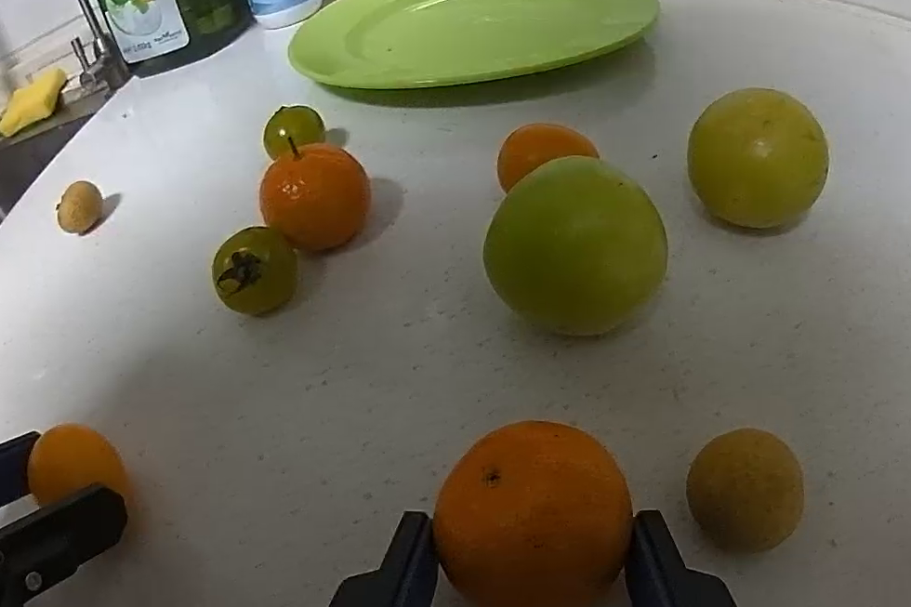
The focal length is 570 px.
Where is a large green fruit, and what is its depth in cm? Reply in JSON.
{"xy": [576, 242], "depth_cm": 13.7}
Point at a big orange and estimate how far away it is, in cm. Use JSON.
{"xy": [534, 506], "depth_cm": 10.3}
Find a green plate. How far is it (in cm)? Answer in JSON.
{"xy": [509, 15], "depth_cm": 30.8}
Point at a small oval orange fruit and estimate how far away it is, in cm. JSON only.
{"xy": [530, 145], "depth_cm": 18.5}
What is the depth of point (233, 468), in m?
0.152
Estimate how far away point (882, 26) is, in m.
0.327
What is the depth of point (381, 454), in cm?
15.2
